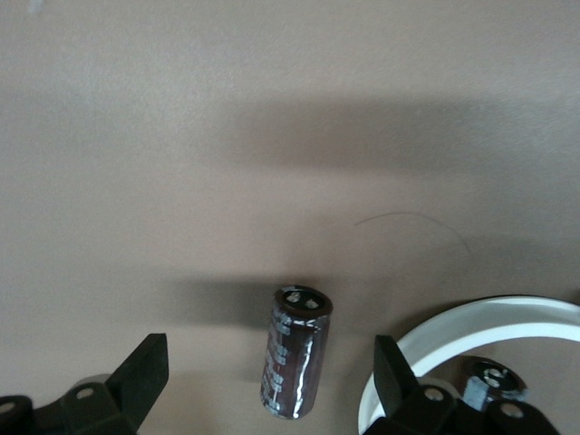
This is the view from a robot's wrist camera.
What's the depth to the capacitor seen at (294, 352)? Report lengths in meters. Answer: Depth: 0.167 meters.
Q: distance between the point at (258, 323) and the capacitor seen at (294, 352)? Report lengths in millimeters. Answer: I'd say 35 millimeters.
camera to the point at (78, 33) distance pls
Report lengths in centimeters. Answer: 15.6 centimeters, roughly.
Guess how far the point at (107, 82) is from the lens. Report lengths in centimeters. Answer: The camera is 16.1 centimeters from the point at (107, 82).
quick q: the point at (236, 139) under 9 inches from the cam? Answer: Yep
